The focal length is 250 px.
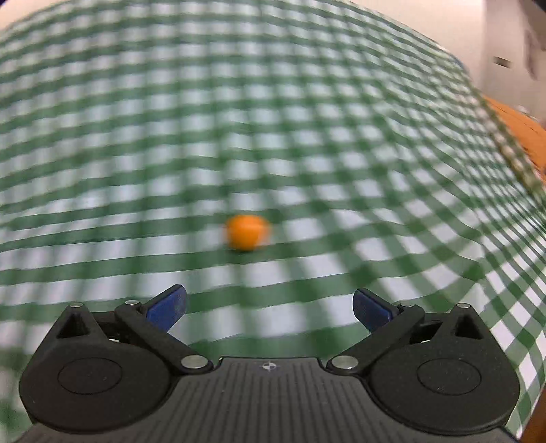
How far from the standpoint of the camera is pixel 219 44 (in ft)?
1.35

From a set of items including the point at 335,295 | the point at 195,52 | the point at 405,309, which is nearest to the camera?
the point at 405,309

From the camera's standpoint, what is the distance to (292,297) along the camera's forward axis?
21.3 centimetres

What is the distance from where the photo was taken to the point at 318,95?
44.1 cm

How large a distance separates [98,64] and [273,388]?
564mm

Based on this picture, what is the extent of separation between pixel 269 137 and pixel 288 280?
26.1 cm

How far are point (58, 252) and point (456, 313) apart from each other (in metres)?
0.36

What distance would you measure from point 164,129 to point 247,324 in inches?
13.77

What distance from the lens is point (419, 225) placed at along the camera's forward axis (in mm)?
299

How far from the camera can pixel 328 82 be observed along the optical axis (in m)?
0.45

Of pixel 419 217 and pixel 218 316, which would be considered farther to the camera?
pixel 419 217

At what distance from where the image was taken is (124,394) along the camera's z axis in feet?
0.13

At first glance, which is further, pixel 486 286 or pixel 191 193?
pixel 191 193

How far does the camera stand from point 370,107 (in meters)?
0.44

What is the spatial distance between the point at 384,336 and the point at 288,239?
0.702 ft

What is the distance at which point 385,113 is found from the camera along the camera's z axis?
435mm

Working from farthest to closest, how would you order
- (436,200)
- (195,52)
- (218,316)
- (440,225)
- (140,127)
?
1. (195,52)
2. (140,127)
3. (436,200)
4. (440,225)
5. (218,316)

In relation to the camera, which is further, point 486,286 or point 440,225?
point 440,225

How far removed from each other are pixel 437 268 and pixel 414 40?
0.83 metres

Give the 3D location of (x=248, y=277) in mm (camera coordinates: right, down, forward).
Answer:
(-21, 46, 232)

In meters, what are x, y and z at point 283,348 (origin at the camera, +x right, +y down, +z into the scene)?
(0.009, 0.086, 0.167)

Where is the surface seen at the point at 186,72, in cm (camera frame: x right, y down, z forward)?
(-15.9, -29.4, 39.9)

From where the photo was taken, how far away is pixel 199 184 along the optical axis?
1.134 feet
